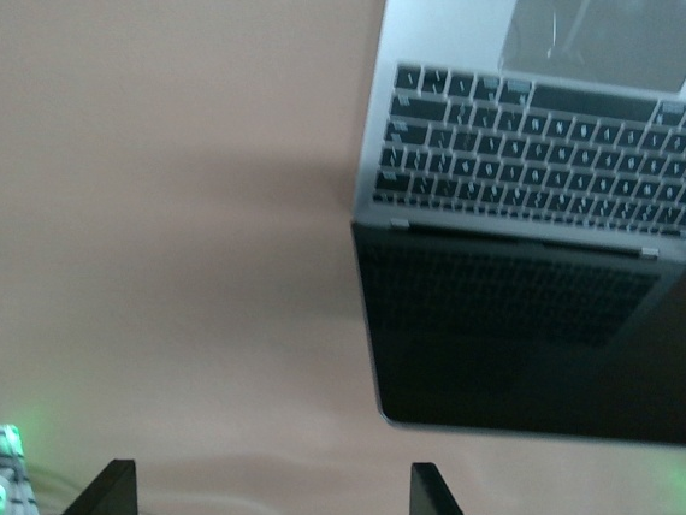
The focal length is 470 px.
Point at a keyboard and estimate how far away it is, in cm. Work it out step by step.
Location: (478, 143)
Edge pixels: (528, 219), (547, 84)
Apparent size = sqrt((547 - 528)^2 + (219 - 84)^2) = 136 px
Real size ≈ 10.1 cm
Depth = focal length * real size / apparent size = 470 * 10.1 / 136 = 34.9 cm
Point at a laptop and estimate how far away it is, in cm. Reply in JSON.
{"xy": [519, 228], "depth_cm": 38.2}
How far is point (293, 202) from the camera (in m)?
0.37
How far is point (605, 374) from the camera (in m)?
0.26
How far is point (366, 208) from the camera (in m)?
0.37
